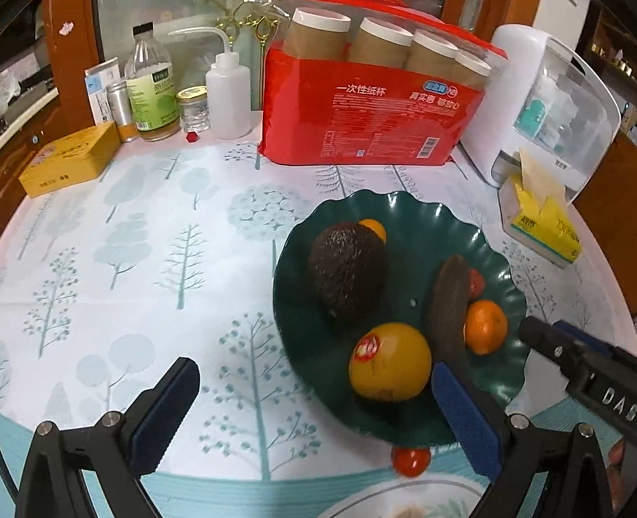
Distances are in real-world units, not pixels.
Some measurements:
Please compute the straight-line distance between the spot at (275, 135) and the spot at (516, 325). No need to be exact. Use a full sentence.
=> Measured in 3D, the distance from the spot at (275, 135) to the spot at (516, 325) is 0.32 meters.
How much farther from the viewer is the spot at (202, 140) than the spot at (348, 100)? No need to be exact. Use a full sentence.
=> Subtracting the depth of the spot at (348, 100) from that of the spot at (202, 140) gives 0.10 meters.
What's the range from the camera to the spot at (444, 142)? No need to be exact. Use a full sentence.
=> The distance from the camera to the spot at (444, 142) comes out to 0.34 meters.
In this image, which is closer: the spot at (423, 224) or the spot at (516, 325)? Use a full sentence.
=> Of the spot at (423, 224) and the spot at (516, 325), the lower depth value goes to the spot at (516, 325).
